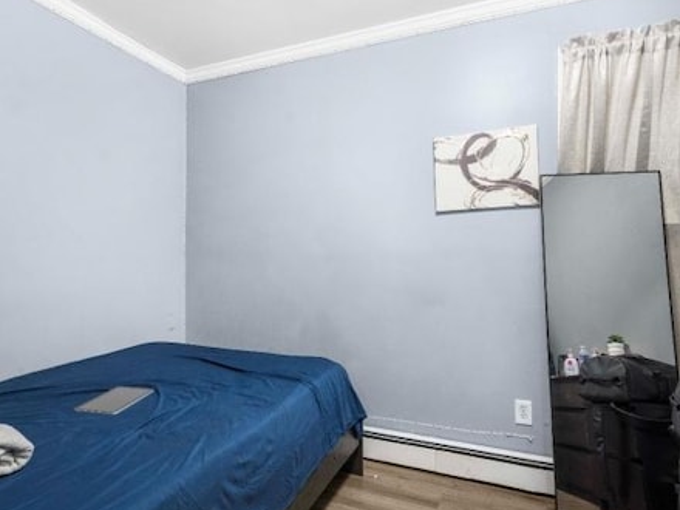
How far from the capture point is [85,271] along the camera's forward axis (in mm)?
2381

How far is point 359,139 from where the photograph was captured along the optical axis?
8.43ft

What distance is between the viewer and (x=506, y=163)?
2240 millimetres

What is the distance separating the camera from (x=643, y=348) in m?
1.91

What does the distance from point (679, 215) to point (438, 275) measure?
44.1 inches

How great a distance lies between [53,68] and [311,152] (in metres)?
1.46

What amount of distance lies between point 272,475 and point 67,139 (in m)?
2.05

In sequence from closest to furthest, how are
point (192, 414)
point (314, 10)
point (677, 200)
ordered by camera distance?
point (192, 414) → point (677, 200) → point (314, 10)

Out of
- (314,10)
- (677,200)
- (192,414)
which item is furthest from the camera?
(314,10)

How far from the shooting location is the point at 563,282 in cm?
206

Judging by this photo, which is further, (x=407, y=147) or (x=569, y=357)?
(x=407, y=147)

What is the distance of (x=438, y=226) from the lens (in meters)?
2.39

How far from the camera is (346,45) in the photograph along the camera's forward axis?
8.53ft

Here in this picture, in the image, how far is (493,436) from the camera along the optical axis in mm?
2243

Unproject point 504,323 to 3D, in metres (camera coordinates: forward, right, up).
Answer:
(2.24, 0.87, -0.36)

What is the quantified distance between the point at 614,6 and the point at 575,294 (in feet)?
4.69

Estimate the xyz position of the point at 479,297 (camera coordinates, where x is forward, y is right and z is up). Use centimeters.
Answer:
(230, 76, -23)

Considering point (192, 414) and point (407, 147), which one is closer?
point (192, 414)

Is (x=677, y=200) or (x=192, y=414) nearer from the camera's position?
(x=192, y=414)

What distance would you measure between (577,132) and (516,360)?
1.18m

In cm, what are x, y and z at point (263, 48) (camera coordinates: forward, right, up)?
(276, -50, 136)

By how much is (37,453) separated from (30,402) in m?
0.53

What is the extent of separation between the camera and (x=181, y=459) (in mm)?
1223
